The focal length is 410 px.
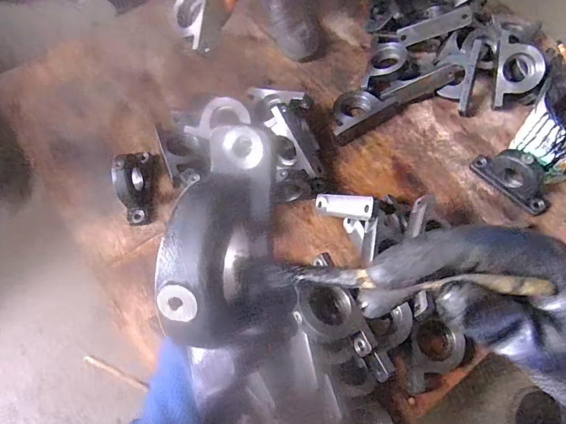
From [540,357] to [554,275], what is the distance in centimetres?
4.1

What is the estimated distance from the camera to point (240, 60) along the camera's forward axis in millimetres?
925

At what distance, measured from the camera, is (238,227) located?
0.26 metres

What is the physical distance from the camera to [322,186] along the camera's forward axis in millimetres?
775

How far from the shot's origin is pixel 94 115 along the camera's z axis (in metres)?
0.90

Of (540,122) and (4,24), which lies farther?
(4,24)

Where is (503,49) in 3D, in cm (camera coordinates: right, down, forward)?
(43.5, -32.1, 77.3)

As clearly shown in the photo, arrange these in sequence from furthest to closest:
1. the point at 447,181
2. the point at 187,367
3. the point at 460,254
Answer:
the point at 447,181 > the point at 187,367 > the point at 460,254

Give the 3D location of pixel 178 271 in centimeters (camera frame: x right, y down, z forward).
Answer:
(-4.9, 2.8, 19.9)

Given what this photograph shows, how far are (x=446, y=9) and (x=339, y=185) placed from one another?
1.570 ft

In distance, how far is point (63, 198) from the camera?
31.37 inches

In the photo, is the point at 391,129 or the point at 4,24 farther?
the point at 4,24

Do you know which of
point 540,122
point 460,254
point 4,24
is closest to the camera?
point 460,254

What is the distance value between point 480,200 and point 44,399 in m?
0.87

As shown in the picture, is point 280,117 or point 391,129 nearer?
point 280,117

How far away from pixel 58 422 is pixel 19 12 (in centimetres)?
108.5

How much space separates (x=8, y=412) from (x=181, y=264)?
78.3 cm

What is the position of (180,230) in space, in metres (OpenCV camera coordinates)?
(-0.049, 0.009, 0.204)

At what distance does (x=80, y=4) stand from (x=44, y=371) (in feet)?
3.15

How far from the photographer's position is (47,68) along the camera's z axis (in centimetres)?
95.1

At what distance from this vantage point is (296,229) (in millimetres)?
774

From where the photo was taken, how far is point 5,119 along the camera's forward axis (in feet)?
2.96

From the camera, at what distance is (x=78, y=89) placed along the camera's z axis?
928mm
